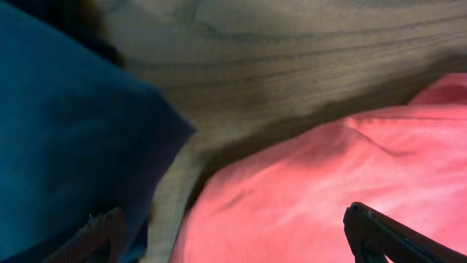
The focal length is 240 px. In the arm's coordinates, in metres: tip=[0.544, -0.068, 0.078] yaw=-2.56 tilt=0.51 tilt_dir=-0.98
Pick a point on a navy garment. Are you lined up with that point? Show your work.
Navy garment: pixel (95, 132)
Going straight down, the gripper lands at: (234, 187)
Offset right in the image ≈ -0.054 m
Offset up in the image ≈ 0.033 m
Image right, in the arm's axes = (cos(yaw), sin(yaw)) = (cos(-2.56), sin(-2.56)) = (-0.836, -0.549)
Image up, in the arm's axes = (-sin(yaw), cos(yaw)) = (0.549, -0.836)
Move = offset right × image right + offset up × image up = -0.054 × (-0.836, -0.549) + 0.033 × (0.549, -0.836) = (0.063, 0.002) m
Target = tip + move = (0.544, -0.068) + (0.063, 0.002) = (0.607, -0.066) m
Distance to move = √(0.063² + 0.002²) = 0.063 m
Lined up (within 0.02 m)? 0.063 ≥ 0.02, so no
